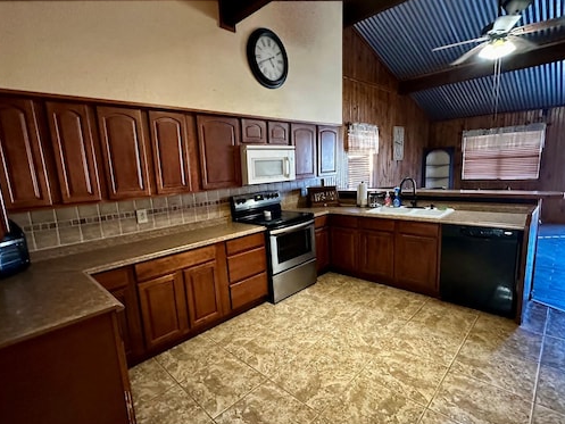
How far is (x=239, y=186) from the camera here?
3155 millimetres

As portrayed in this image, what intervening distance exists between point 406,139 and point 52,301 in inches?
281

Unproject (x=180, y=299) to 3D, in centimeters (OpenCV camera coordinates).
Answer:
(-84, 72, 238)

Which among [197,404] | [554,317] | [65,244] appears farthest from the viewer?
[554,317]

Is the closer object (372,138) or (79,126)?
(79,126)

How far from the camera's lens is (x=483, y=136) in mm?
7057

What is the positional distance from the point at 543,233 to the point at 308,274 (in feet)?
17.4

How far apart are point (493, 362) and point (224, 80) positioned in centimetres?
328

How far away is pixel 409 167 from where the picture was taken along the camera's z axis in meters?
7.24

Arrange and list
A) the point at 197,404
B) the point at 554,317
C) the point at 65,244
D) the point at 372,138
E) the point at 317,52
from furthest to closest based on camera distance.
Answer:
the point at 372,138, the point at 317,52, the point at 554,317, the point at 65,244, the point at 197,404

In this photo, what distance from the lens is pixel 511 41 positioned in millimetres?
3182

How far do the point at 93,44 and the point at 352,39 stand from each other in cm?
451

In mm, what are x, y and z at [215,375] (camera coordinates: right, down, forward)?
(-480, 1168, 2059)

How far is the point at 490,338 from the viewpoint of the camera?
2381mm

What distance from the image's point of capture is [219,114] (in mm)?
2875

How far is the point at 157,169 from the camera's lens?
2480mm

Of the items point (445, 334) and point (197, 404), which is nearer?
point (197, 404)

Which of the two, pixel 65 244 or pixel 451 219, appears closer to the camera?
pixel 65 244

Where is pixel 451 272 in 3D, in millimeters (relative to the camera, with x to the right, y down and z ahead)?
(1678, 602, 2928)

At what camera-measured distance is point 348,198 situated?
13.9ft

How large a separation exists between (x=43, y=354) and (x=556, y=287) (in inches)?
181

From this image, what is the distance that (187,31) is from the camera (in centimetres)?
266

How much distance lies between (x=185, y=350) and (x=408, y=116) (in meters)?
6.78
